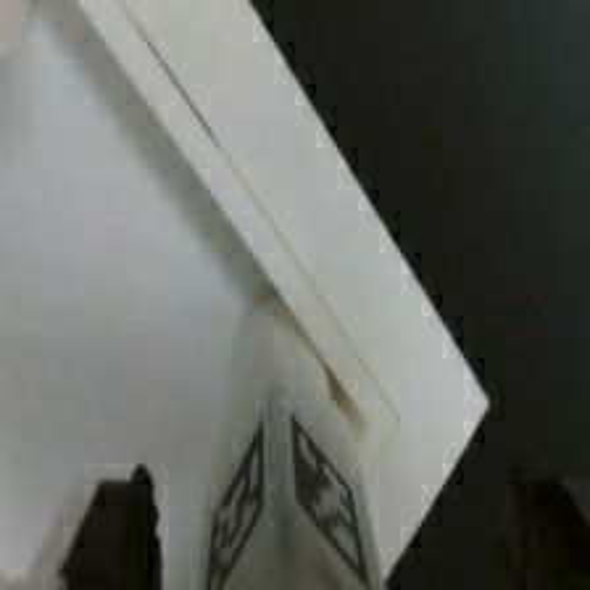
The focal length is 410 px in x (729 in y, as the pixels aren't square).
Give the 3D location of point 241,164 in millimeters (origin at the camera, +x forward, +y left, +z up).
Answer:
(110, 15, 19)

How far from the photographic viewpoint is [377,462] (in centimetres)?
13.0

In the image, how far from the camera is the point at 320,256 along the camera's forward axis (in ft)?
0.38

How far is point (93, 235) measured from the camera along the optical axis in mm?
136

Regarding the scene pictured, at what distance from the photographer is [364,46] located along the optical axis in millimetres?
134

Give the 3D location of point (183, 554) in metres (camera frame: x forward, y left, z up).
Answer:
(0.161, 0.045, -0.057)

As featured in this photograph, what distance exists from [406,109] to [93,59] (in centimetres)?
9.9

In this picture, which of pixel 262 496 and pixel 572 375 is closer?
pixel 262 496

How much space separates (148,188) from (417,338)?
8.9 centimetres

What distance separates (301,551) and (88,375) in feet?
0.34

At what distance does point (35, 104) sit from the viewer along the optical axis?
128 millimetres

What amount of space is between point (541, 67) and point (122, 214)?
142 millimetres

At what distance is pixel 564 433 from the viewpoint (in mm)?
168

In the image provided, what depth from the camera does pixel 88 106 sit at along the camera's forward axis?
0.424 feet

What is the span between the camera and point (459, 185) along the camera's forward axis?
0.478 feet

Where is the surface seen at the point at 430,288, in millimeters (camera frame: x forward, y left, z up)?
(151, -48, 0)

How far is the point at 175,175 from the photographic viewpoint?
0.14m

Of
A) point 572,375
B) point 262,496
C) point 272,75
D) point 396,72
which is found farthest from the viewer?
point 572,375

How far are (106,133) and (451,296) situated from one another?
0.399 ft

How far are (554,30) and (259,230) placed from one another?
10.7 centimetres

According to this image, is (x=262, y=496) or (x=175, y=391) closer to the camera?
(x=262, y=496)

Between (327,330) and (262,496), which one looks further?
(327,330)

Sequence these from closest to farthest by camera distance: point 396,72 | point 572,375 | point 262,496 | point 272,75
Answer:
point 262,496 < point 272,75 < point 396,72 < point 572,375
